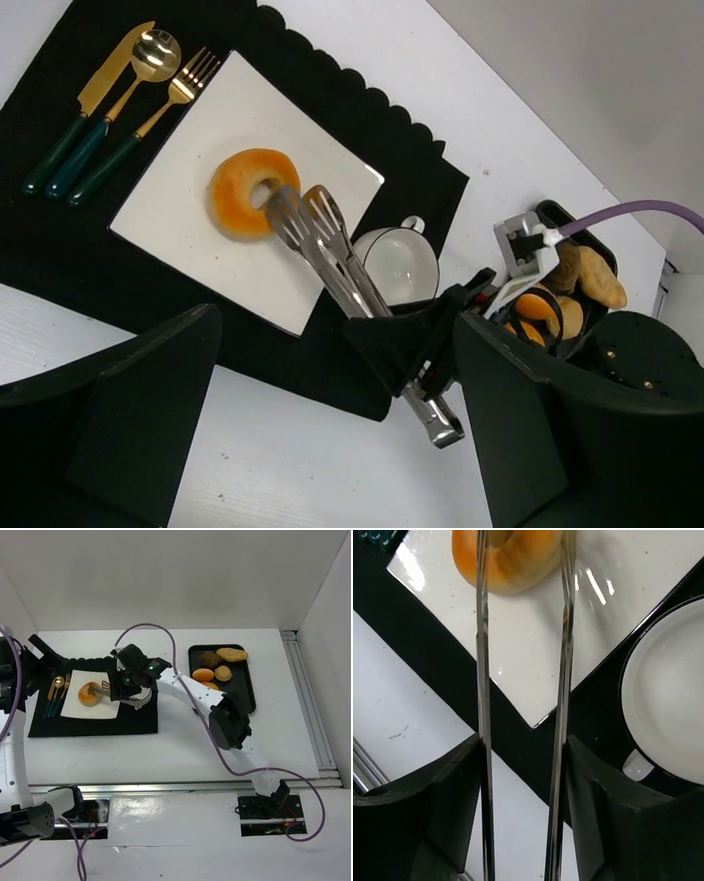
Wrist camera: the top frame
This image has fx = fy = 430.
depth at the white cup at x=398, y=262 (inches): 20
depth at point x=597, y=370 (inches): 9
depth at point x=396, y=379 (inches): 14
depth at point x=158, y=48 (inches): 15
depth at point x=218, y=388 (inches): 17
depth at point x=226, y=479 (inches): 17
